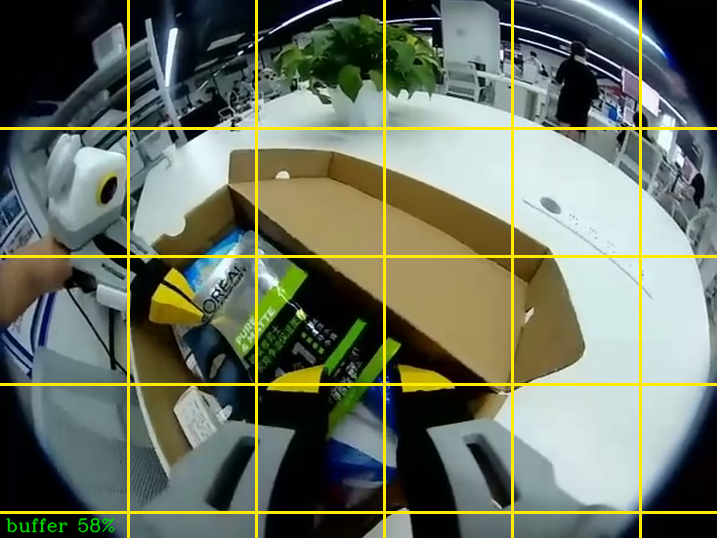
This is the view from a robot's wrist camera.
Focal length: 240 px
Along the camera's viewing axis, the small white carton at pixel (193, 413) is 10.0 cm out.
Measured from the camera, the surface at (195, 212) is 20.5 cm away.
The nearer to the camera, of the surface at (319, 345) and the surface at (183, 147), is the surface at (319, 345).
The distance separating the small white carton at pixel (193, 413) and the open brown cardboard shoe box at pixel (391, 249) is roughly 17.8 cm.
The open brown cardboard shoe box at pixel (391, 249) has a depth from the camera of 16.5 cm.
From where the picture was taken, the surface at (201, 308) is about 16.2 cm away.
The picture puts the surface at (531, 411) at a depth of 12.4 cm.
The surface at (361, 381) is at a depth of 11.4 cm.
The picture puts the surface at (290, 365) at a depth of 13.1 cm.
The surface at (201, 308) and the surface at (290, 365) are 9.8 cm apart.
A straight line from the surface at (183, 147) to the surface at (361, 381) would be 156.6 cm long.
